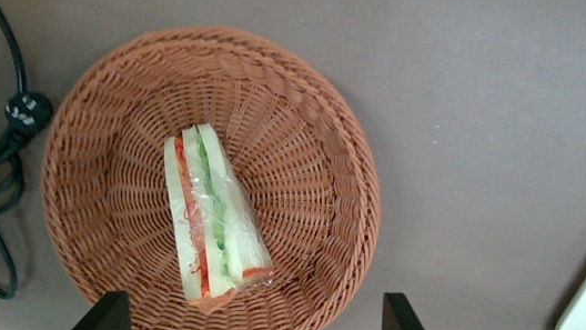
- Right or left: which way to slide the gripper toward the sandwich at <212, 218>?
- Left
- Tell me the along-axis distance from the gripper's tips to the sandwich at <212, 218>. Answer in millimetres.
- About 156 millimetres
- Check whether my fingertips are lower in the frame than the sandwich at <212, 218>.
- Yes
